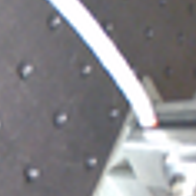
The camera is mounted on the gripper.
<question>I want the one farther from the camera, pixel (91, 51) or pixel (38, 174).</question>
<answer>pixel (91, 51)</answer>
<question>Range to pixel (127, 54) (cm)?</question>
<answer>19.9 cm</answer>
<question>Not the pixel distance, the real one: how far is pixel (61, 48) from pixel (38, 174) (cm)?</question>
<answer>4.7 cm</answer>
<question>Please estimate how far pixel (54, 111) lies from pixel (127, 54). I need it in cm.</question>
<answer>5.7 cm</answer>
